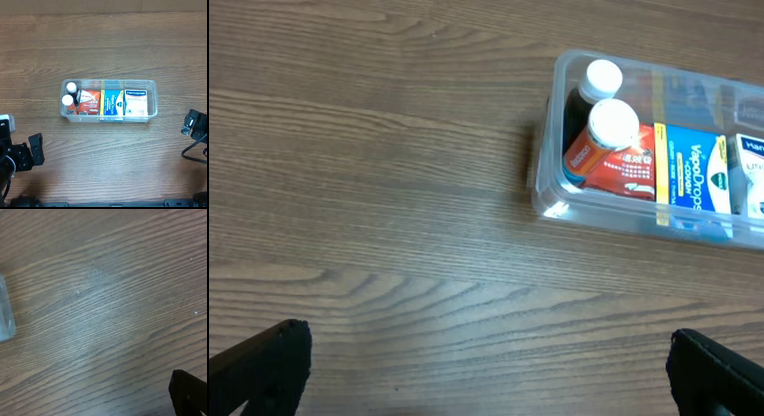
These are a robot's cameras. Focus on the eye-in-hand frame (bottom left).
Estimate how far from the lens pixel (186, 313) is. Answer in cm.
roughly 27.8 centimetres

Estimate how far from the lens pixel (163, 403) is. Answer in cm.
roughly 26.8 centimetres

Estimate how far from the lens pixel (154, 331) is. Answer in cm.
roughly 27.7 centimetres

